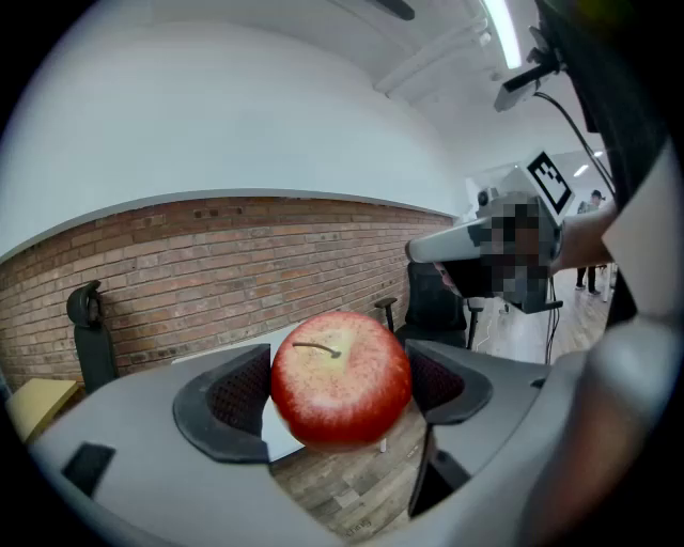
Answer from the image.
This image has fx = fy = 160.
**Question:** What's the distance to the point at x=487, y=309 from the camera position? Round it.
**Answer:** 1.55 metres

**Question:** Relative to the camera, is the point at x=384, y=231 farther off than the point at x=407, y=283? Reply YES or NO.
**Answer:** NO

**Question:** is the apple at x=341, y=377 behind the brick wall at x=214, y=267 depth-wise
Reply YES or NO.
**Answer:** NO

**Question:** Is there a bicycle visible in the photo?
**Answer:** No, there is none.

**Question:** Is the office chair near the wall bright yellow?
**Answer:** No, the office chair is black.

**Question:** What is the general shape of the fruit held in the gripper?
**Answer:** Approximately round.

